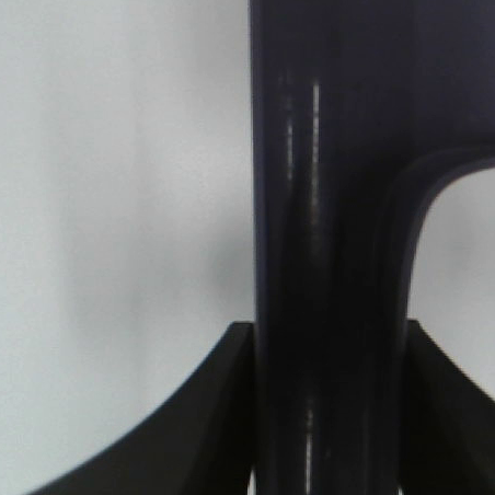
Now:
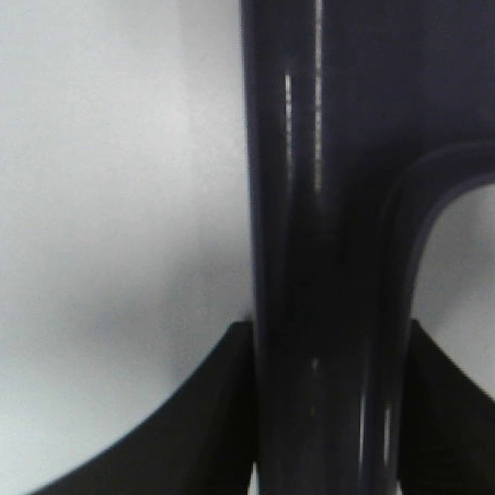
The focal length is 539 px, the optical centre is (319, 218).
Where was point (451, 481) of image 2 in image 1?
on the gripper
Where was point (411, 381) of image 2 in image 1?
on the gripper
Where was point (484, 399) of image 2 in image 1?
on the gripper
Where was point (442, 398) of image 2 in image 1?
on the gripper
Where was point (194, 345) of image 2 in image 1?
[222, 318]
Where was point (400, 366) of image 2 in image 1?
on the gripper
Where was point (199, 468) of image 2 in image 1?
on the gripper
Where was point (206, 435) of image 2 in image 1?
on the gripper
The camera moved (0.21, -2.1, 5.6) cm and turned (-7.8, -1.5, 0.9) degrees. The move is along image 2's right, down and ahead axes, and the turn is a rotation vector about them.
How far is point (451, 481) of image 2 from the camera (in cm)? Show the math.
In image 1: it moves with the camera, so can't triangulate
Depth ≈ 7.2 cm
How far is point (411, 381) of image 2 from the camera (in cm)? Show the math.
In image 1: it moves with the camera, so can't triangulate
Depth ≈ 9.6 cm
